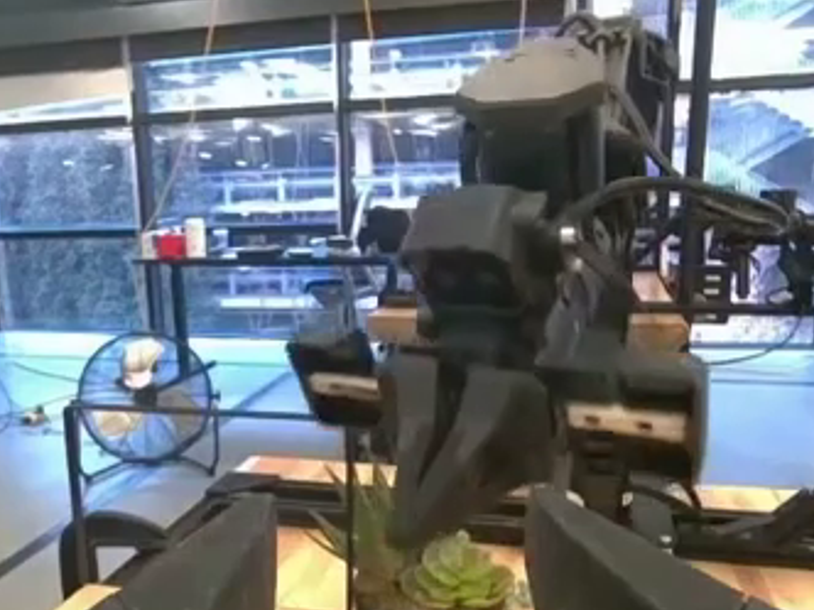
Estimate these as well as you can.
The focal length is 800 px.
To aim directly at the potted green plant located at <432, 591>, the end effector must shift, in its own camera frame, down.
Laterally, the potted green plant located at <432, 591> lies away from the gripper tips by five centimetres right.
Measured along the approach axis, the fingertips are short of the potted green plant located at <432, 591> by thirty-four centimetres.
